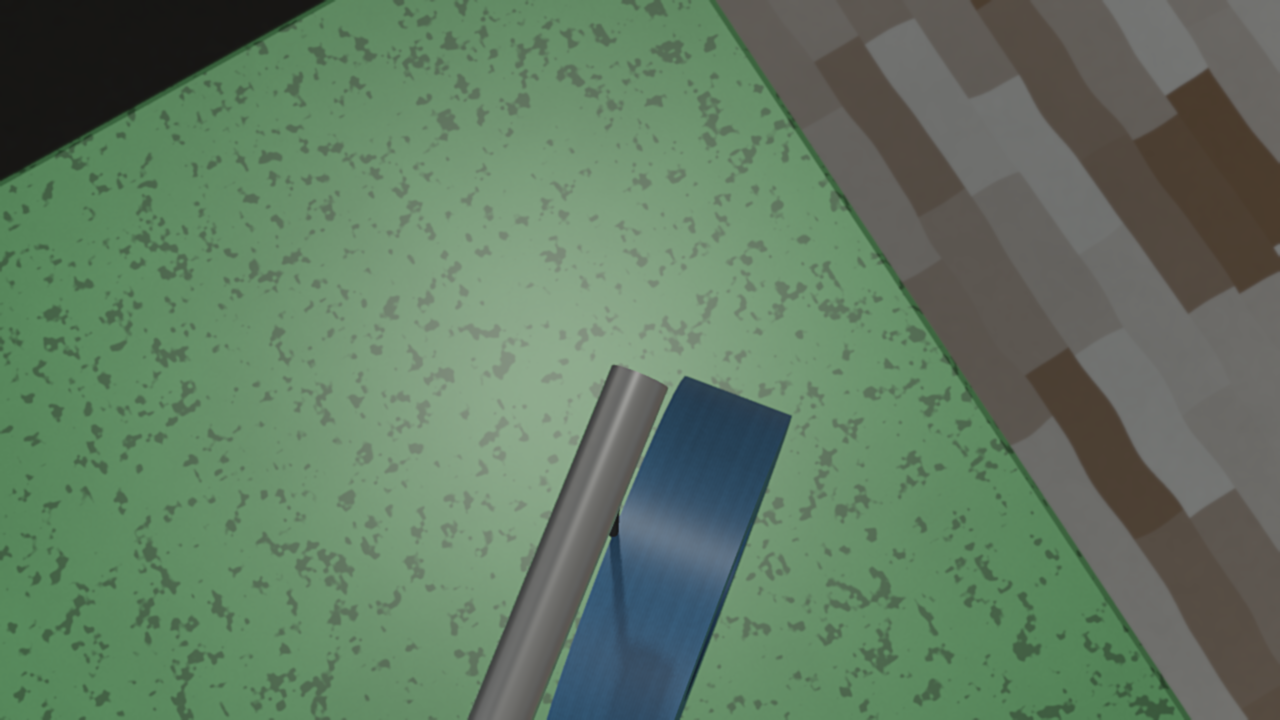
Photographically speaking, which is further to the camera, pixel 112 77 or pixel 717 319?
pixel 112 77

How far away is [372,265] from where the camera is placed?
2.075 ft

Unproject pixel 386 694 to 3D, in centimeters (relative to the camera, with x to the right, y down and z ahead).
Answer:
(-5.8, 7.7, 60.7)

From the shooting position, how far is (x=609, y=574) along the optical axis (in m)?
0.409

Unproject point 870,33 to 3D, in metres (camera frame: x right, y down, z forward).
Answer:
(0.117, -0.165, 1.339)

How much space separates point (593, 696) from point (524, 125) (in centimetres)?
25.4

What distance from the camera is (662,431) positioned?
42.0 centimetres

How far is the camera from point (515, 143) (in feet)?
2.103

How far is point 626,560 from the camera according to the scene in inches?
16.12

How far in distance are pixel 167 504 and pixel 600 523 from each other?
29.6 centimetres

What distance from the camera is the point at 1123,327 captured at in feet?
4.270

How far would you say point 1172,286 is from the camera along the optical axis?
130.7 centimetres

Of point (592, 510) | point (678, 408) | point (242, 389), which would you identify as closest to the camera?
point (592, 510)

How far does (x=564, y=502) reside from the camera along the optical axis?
0.341m

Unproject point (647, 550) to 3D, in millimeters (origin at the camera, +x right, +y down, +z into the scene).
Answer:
(1, 29, 410)

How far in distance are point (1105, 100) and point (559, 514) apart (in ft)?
3.383

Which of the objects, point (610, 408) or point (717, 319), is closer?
point (610, 408)

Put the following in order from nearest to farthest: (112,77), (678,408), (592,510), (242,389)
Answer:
(592,510)
(678,408)
(242,389)
(112,77)

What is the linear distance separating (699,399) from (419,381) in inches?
8.06

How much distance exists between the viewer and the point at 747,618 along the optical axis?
0.612m

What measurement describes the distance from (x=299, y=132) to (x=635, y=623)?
264mm

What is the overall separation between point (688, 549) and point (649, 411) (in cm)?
7.1
